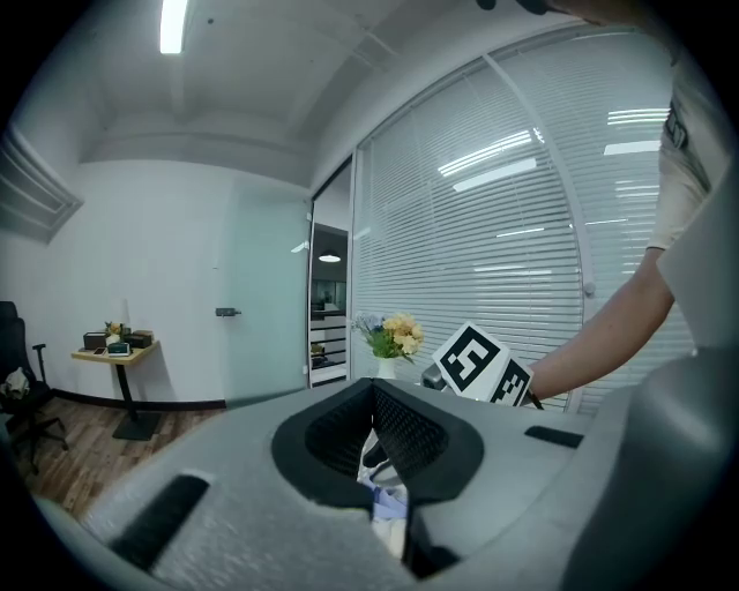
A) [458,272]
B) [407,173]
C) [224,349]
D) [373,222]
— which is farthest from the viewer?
[224,349]

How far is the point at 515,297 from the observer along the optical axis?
1.523ft

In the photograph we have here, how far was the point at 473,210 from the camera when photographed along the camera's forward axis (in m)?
0.569

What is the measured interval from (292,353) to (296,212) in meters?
1.630

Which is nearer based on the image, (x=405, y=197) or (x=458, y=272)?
(x=458, y=272)

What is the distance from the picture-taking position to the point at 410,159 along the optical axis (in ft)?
2.645

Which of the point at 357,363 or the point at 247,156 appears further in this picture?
the point at 247,156

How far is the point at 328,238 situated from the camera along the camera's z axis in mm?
2119

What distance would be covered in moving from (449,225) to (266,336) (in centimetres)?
186.5

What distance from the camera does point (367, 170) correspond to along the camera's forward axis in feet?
3.615

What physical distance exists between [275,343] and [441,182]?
77.39 inches

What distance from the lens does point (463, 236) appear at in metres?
0.608

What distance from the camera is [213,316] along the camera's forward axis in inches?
51.94

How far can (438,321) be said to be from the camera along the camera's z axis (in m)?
0.684

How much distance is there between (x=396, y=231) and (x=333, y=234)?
1.493 meters

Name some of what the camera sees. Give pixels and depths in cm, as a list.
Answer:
- blinds (520,230): 44.7 cm

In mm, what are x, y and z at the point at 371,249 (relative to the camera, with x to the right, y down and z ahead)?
(4, -272, 1033)

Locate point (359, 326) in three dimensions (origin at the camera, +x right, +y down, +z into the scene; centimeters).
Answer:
(-3.9, 11.4, 62.4)
